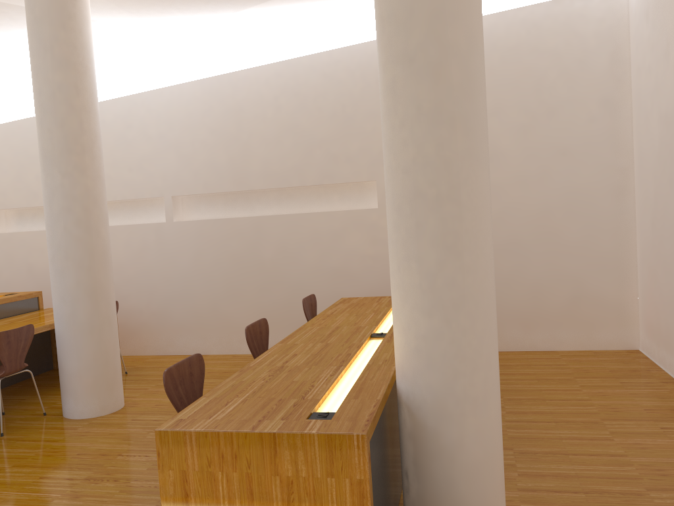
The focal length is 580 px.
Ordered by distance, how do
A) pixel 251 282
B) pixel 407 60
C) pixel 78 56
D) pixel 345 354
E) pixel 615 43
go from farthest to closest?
1. pixel 251 282
2. pixel 615 43
3. pixel 78 56
4. pixel 345 354
5. pixel 407 60

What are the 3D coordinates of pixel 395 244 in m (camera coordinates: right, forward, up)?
(0.24, 2.33, 0.04)

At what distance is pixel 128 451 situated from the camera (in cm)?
349

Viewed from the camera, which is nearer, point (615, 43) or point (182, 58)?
point (615, 43)

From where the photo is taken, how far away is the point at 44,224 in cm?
655

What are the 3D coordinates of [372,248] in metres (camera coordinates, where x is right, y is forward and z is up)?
(0.34, 5.54, 0.04)

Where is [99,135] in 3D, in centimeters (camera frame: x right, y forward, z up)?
(-173, 425, 86)

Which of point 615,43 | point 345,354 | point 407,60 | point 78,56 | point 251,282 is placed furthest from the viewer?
point 251,282

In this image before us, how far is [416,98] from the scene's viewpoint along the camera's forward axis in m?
2.20

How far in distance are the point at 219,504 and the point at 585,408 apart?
2.64 m

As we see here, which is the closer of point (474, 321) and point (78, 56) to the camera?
point (474, 321)

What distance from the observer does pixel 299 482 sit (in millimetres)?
1956

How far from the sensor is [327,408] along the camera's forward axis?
87.9 inches

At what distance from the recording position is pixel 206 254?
5916mm

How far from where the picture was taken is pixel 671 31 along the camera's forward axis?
3.97 m

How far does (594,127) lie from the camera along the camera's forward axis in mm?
5051

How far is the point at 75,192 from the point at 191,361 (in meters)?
1.94

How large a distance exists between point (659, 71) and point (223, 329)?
14.5 ft

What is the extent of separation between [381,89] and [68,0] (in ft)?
9.41

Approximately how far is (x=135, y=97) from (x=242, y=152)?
129 centimetres

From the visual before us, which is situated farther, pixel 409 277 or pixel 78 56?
pixel 78 56

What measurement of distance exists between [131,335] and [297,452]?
4.69 m

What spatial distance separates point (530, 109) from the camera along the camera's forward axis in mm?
5153
